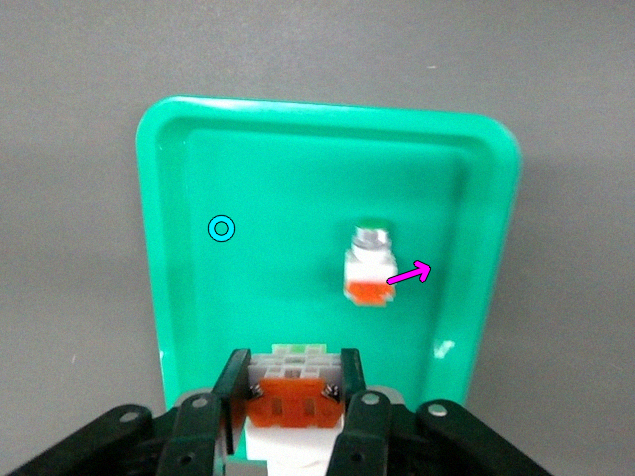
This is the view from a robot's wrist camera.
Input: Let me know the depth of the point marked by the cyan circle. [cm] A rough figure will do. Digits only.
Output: 32
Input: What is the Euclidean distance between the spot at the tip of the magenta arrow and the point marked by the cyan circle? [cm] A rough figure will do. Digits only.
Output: 17
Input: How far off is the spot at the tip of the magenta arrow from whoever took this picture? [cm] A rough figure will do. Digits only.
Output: 32
